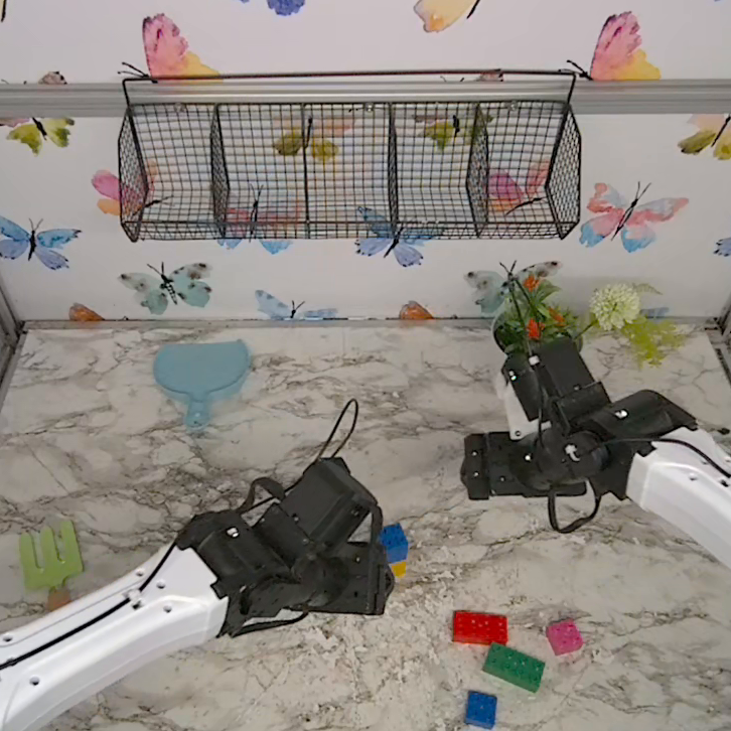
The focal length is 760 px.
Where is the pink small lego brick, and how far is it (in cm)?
(565, 636), 88.6 cm
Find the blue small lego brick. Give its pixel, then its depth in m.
(480, 710), 0.837 m
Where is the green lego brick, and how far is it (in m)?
(522, 671), 0.864 m
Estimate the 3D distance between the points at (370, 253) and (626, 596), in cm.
60.6
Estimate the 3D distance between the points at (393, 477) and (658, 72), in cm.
62.1
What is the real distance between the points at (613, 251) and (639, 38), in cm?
32.7
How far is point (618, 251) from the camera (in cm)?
116.7
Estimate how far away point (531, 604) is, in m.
0.936
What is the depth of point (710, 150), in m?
1.040
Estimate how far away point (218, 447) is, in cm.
108.9
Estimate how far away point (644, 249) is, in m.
1.173
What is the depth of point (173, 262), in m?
1.194
